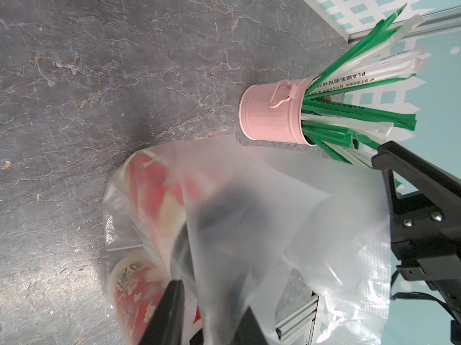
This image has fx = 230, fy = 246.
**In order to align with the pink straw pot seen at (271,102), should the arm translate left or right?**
right

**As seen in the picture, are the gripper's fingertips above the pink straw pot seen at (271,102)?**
no

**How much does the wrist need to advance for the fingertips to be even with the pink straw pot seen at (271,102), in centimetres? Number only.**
27.9

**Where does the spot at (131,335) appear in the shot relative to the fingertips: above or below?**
below

